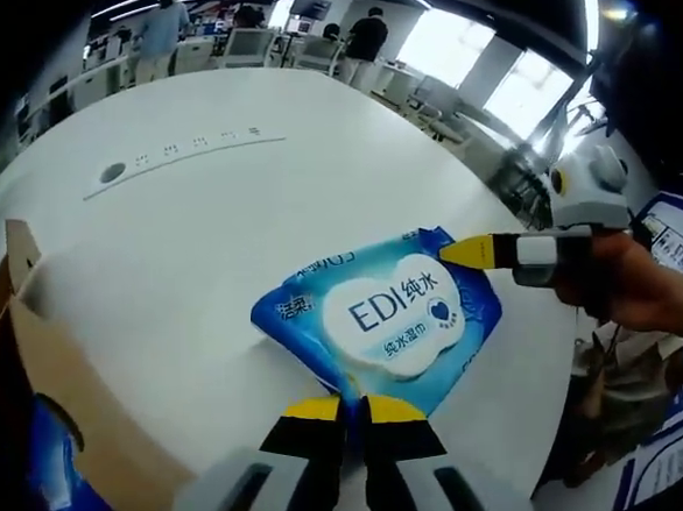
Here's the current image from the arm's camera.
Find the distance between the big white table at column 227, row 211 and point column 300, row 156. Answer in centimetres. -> around 13.8 centimetres
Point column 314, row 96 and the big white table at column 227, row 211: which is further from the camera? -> point column 314, row 96
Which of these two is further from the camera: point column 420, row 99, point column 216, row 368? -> point column 420, row 99
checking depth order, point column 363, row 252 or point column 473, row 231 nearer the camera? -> point column 363, row 252
